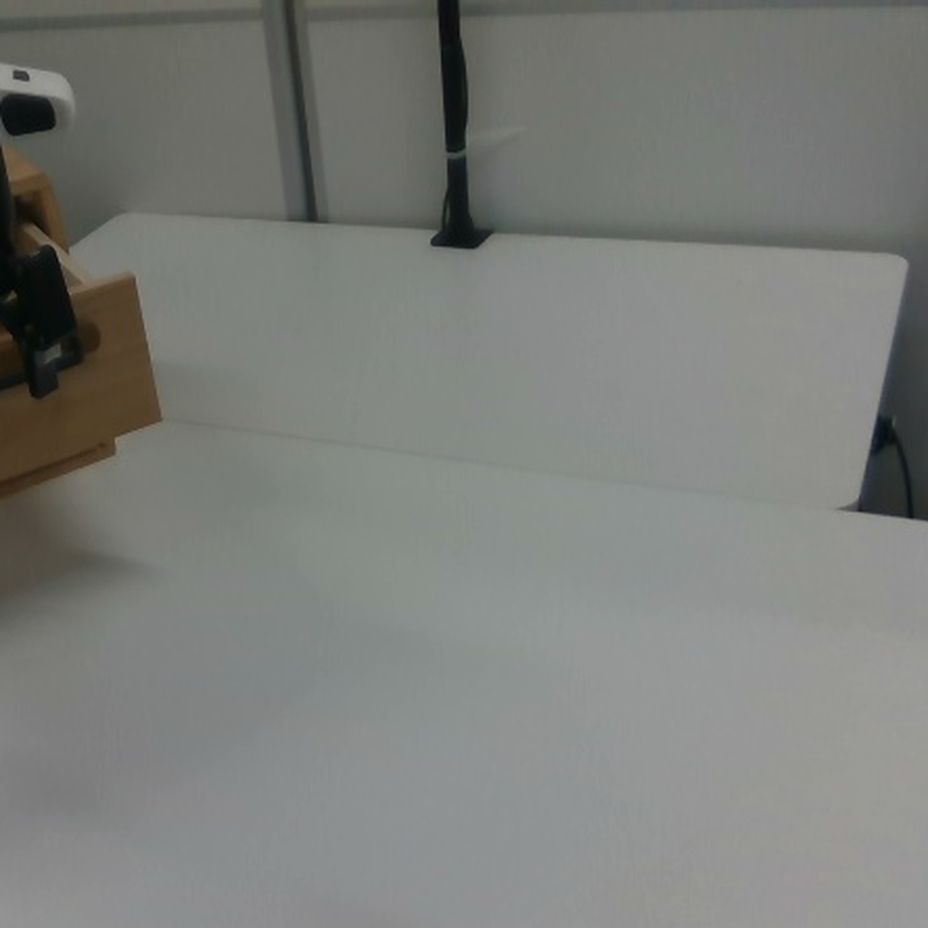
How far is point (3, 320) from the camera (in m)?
0.828
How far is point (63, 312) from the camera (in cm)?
82.6
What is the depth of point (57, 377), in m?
0.857
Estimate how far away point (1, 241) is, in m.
0.812
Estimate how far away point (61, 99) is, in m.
0.772
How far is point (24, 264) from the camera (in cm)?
79.7
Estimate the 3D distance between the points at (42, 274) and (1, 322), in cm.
4.8
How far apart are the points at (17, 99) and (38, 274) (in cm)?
10.6
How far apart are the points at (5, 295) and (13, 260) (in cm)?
3.7
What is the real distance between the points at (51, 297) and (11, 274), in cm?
3.9
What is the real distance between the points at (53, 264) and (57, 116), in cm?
9.2
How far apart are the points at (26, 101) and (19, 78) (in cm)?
2.4
